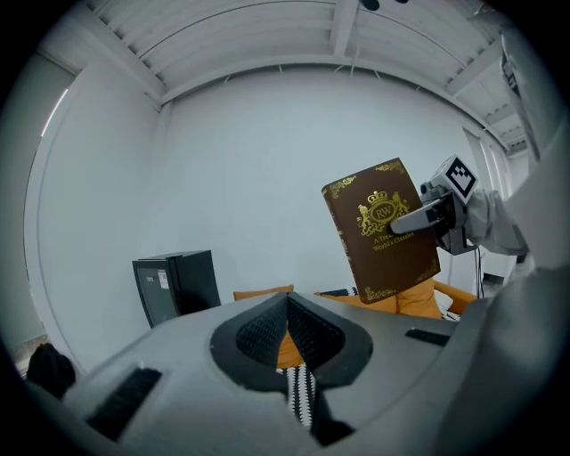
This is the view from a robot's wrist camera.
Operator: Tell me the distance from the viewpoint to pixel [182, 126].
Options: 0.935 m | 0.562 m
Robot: 0.935 m
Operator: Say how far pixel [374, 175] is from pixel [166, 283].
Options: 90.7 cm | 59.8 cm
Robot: 90.7 cm
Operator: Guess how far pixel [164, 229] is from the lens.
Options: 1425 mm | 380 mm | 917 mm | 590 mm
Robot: 917 mm
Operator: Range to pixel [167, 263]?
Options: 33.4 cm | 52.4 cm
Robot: 52.4 cm
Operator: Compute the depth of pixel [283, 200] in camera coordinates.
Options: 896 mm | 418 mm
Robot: 896 mm
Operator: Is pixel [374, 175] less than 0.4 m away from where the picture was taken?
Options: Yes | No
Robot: Yes
